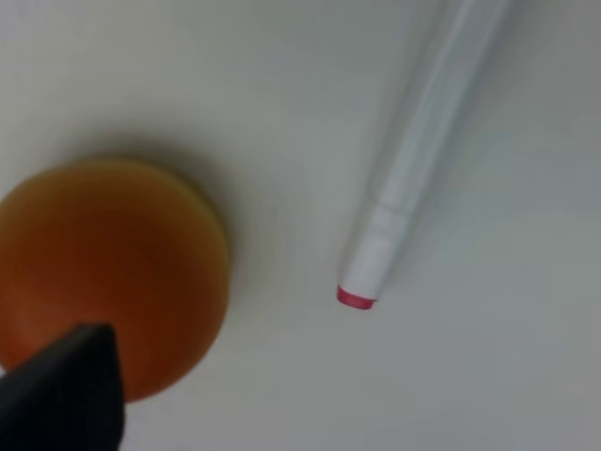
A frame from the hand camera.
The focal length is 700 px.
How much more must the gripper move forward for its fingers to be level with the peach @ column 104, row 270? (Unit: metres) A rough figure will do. 0.05 metres
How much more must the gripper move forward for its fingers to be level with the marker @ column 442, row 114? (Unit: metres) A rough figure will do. 0.10 metres
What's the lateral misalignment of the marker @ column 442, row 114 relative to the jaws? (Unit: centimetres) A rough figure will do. 2 centimetres to the right
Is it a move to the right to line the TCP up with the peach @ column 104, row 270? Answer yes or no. no
